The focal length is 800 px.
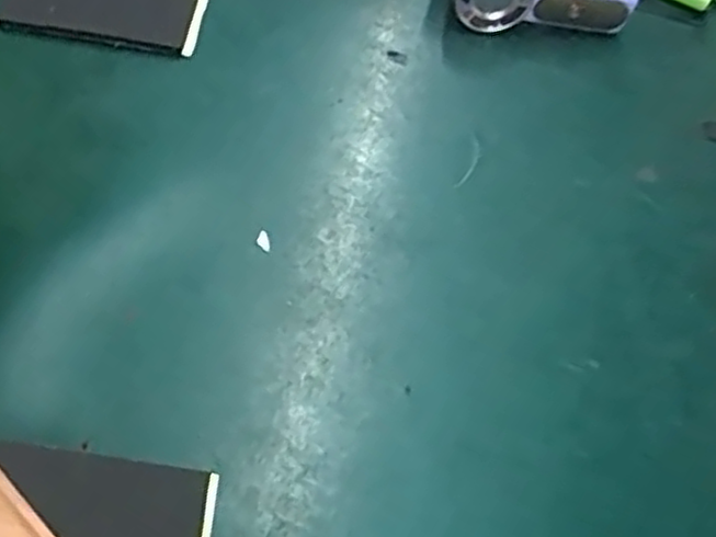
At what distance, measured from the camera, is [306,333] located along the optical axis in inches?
13.73

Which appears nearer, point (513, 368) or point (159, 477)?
point (159, 477)

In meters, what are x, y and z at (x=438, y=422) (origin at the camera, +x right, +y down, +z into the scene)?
(0.032, 0.064, 0.344)

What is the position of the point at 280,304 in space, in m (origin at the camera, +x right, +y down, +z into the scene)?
(-0.035, 0.016, 0.354)

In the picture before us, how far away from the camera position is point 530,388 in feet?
1.177

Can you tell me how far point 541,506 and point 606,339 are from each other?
0.274 feet

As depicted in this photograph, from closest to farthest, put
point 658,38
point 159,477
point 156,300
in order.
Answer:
point 159,477 < point 156,300 < point 658,38

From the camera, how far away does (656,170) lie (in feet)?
1.363

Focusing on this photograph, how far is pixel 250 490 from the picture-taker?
31.5 cm

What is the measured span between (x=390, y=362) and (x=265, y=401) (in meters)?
0.057

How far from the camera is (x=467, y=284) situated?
376 millimetres

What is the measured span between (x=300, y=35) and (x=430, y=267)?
0.145 meters

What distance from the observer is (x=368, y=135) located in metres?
0.407

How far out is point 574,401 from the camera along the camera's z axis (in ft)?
1.176

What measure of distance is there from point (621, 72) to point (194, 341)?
27.0 cm

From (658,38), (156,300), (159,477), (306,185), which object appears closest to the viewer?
(159,477)

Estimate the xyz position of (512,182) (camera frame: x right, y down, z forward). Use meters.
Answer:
(0.073, -0.042, 0.402)

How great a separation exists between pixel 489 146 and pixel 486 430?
0.147 metres

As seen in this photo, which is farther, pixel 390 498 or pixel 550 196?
pixel 550 196

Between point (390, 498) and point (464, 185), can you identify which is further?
point (464, 185)

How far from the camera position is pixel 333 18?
0.434 metres

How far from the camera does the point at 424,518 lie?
0.323 metres

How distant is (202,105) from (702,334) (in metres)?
0.256
